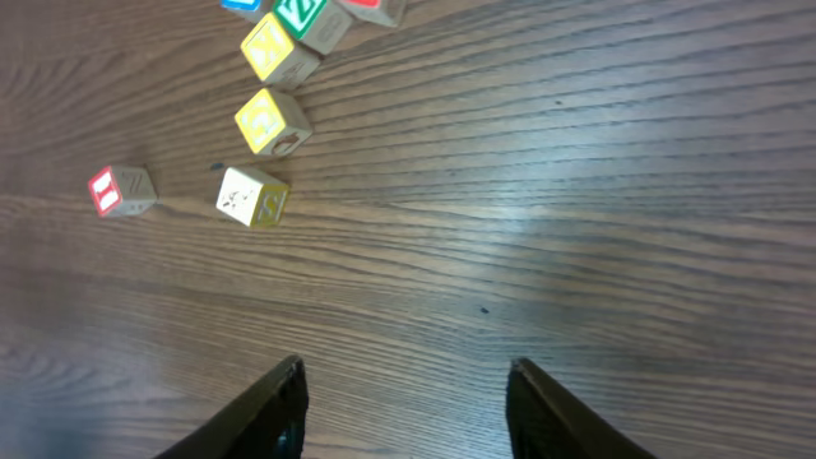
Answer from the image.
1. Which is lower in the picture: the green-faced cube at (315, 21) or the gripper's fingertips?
the gripper's fingertips
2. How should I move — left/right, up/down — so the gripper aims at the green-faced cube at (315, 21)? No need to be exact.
52 mm left and 81 mm up
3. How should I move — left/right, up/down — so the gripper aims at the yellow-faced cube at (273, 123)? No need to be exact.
80 mm left and 25 mm up
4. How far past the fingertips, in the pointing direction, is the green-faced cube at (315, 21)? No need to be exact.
191 mm
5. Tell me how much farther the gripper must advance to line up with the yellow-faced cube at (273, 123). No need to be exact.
181 mm
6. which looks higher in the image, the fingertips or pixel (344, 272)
pixel (344, 272)
